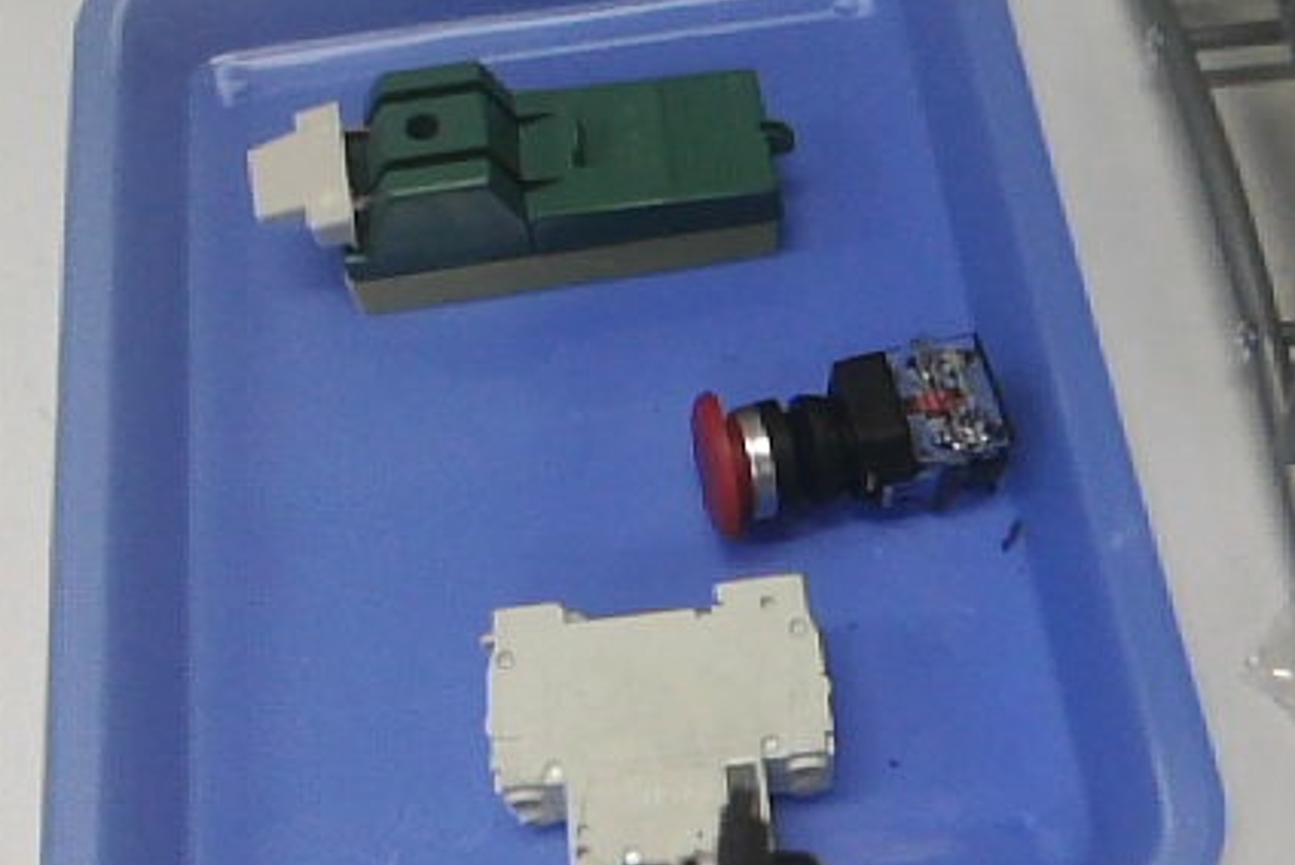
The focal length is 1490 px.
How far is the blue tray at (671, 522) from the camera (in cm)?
36.4
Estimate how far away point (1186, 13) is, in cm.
44.4
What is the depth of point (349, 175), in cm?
39.4
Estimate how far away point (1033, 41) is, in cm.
45.5
